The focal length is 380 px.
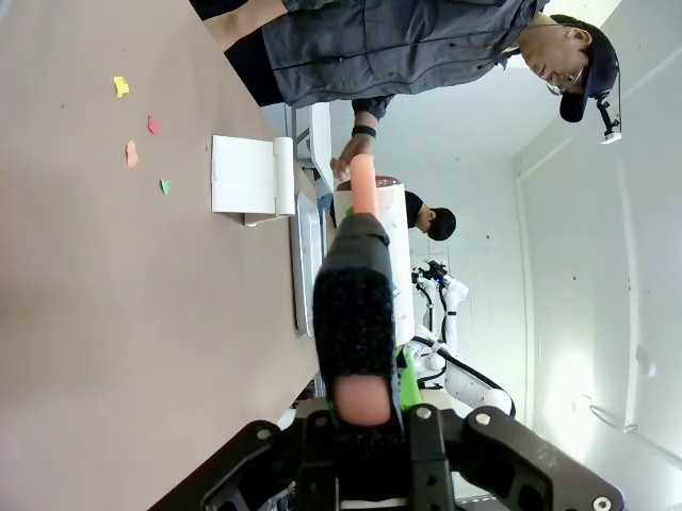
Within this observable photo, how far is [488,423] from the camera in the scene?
0.326 ft

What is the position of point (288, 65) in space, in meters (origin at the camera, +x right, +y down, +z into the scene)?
(-0.125, -0.432, 0.708)

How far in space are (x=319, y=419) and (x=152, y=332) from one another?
269 millimetres

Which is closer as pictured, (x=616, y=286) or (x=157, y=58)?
(x=157, y=58)

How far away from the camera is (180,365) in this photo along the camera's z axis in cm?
35.9

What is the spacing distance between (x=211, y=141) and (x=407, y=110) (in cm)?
336.2

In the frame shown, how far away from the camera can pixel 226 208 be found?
1.522 feet

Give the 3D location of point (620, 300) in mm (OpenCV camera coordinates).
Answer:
(1960, 186, 2296)

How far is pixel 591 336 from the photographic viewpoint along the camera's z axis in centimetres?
267.6

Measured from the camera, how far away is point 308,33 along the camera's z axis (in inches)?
25.65

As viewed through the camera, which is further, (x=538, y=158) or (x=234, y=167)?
(x=538, y=158)

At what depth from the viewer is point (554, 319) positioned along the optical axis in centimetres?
336.3

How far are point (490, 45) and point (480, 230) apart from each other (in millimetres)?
3766

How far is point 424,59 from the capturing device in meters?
0.72

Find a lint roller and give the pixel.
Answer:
(372, 208)

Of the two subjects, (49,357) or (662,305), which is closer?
(49,357)

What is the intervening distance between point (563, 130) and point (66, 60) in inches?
145.33

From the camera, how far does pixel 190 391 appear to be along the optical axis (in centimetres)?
37.1
